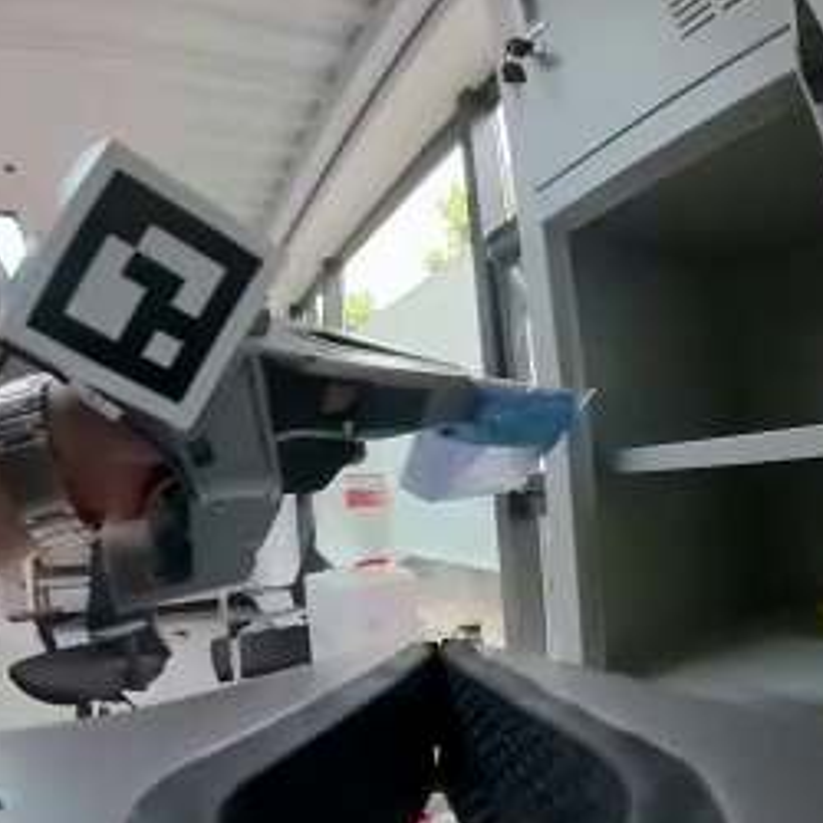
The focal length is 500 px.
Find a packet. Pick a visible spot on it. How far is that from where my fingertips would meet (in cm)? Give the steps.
Where the fingertips would meet: pixel (414, 630), depth ≈ 10.7 cm
Packet: pixel (498, 426), depth ≈ 25.8 cm
Forward = object depth - fingertip depth = 25.8 - 10.7 = 15.1 cm
Right of the fingertips ≈ 3.5 cm
Down from the fingertips ≈ -3.8 cm
Total distance = sqrt(forward^2 + right^2 + down^2) = sqrt(15.1^2 + 3.5^2 + (-3.8)^2) = 16.0 cm
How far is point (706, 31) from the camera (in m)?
0.28
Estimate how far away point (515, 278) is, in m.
1.63
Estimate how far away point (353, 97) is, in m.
1.90
